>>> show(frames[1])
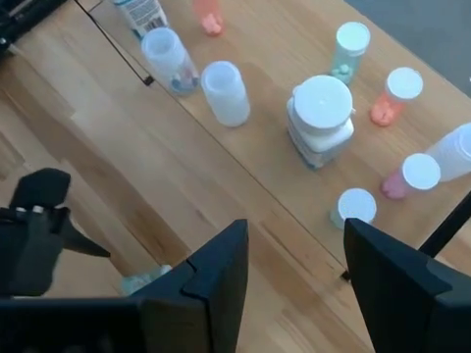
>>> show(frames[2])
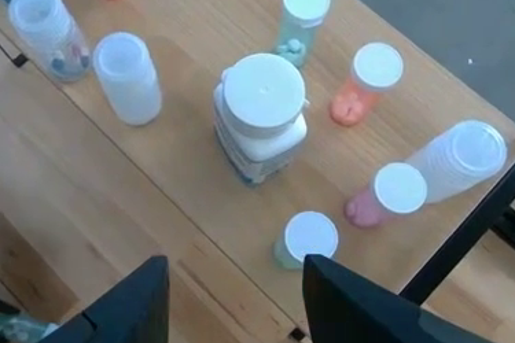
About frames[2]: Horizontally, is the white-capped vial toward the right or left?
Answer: Left
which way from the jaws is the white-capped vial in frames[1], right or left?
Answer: Right
